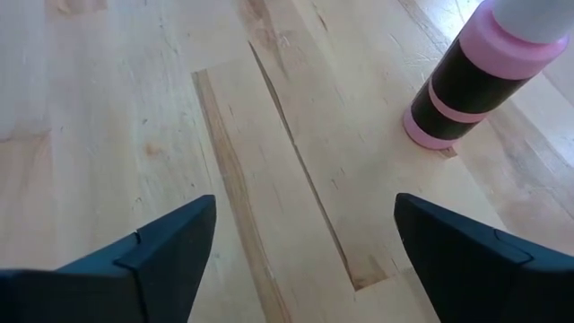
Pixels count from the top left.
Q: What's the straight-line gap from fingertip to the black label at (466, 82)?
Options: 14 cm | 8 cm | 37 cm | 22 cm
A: 8 cm
